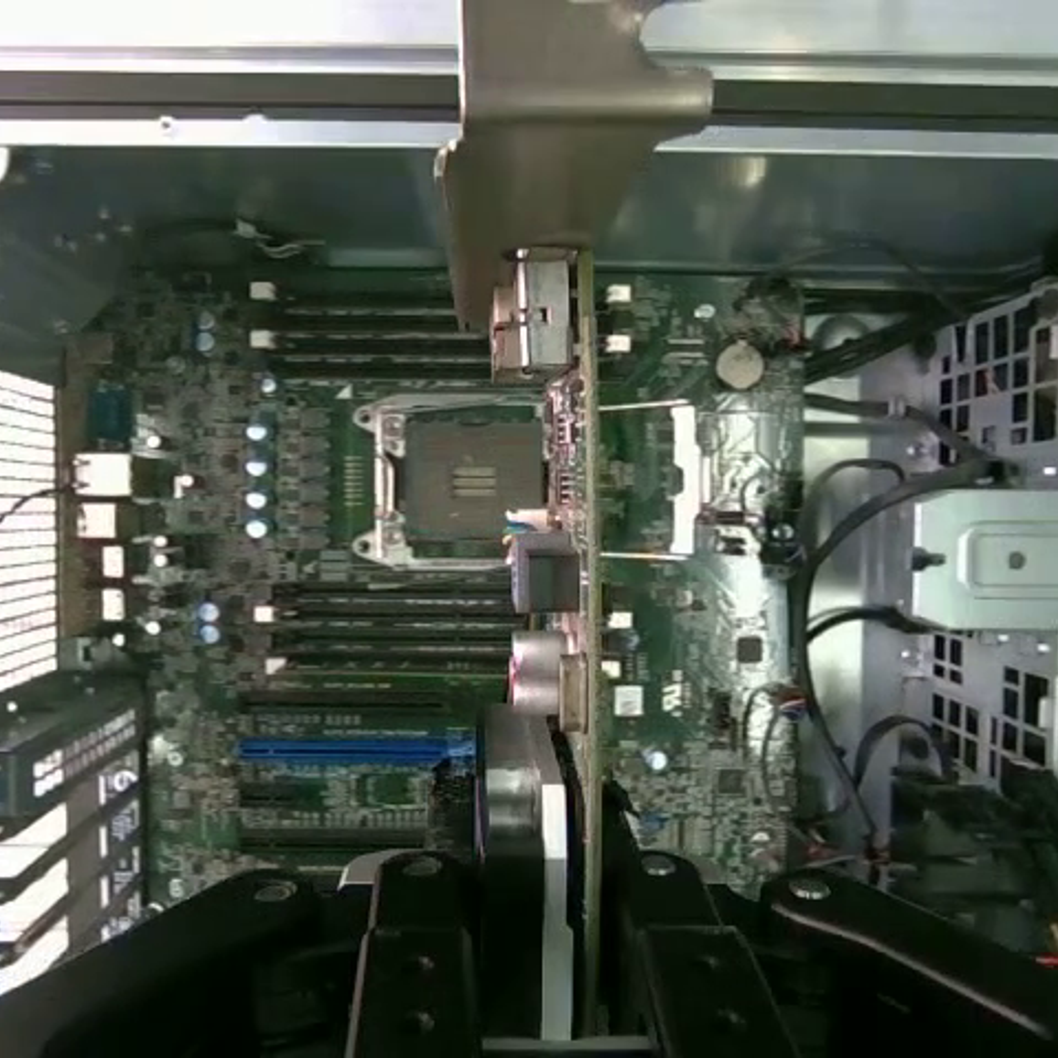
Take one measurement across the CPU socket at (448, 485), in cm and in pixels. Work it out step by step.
True size ≈ 7.4 cm
Endpoints: (448, 395), (448, 569)
Apparent size = 569 - 395 = 174 px
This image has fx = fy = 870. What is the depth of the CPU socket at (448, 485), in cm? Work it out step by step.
Depth = focal length · true size / apparent size = 870 · 7.4 / 174 = 37.0 cm
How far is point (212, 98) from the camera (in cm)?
22.3
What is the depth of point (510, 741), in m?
0.13
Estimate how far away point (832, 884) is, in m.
0.10
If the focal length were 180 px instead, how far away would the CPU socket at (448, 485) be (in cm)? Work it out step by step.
Depth = focal length · true size / apparent size = 180 · 7.4 / 174 = 7.7 cm
